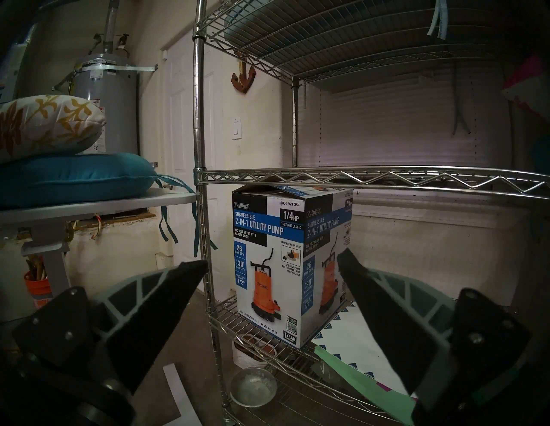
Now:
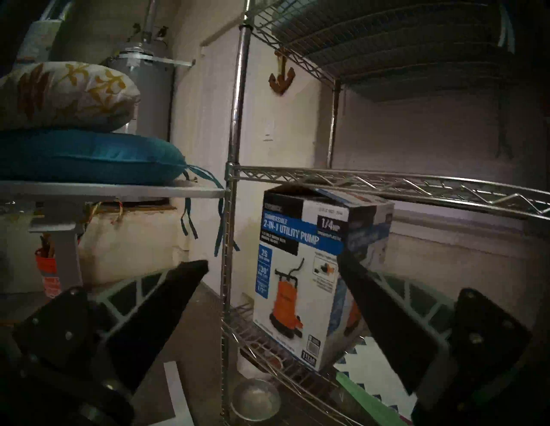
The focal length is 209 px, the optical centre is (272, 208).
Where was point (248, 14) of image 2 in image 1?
[199, 26]
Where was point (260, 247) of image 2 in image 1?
[235, 243]
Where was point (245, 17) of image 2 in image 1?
[197, 29]
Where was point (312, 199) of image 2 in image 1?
[273, 195]
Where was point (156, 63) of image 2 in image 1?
[119, 72]
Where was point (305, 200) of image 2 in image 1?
[268, 196]
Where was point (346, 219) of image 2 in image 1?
[302, 209]
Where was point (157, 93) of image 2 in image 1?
[122, 101]
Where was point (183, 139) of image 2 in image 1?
[154, 143]
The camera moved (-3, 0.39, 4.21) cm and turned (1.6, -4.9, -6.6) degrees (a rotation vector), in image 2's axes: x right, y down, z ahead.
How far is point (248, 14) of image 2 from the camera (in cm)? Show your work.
In image 1: (199, 26)
Lens distortion: too large to triangulate
Estimated depth ≈ 41.6 cm
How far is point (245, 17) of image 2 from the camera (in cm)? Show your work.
In image 1: (197, 29)
Lens distortion: too large to triangulate
Estimated depth ≈ 41.8 cm
